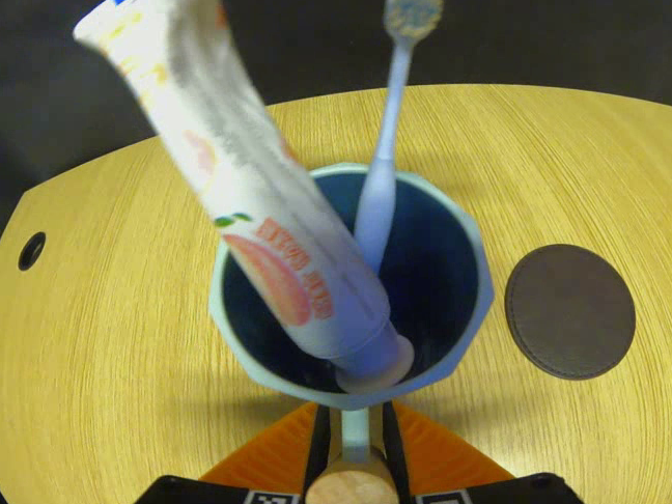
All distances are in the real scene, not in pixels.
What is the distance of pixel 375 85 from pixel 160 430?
1.361 ft

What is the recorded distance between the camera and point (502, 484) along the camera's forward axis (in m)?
0.057

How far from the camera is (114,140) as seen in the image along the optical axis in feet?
1.093

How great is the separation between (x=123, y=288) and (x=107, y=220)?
109mm

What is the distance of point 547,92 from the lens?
0.305 metres

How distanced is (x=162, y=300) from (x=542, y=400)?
11.70 inches

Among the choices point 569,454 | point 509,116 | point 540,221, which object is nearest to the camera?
point 569,454

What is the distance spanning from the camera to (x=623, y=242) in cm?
21.2

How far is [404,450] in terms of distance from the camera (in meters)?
0.089

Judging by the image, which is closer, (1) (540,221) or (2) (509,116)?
(1) (540,221)

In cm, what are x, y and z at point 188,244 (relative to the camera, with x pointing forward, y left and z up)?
(26.9, 12.9, 0.8)

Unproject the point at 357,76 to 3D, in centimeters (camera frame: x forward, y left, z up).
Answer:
(30.0, -2.1, 20.7)

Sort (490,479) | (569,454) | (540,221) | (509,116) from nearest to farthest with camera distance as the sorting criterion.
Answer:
(490,479), (569,454), (540,221), (509,116)

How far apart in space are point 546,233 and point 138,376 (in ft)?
1.152

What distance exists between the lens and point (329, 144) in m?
0.297

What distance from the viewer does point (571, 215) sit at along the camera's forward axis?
23.3cm

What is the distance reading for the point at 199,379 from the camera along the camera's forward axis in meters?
0.208

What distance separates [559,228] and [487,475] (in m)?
0.235

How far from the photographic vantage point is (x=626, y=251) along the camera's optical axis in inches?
8.18

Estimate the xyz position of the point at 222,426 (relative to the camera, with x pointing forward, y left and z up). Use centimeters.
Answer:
(18.8, 7.9, -13.5)

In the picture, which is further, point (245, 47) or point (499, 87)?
point (499, 87)

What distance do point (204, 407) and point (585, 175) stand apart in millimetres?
402

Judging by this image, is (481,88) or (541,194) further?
(481,88)
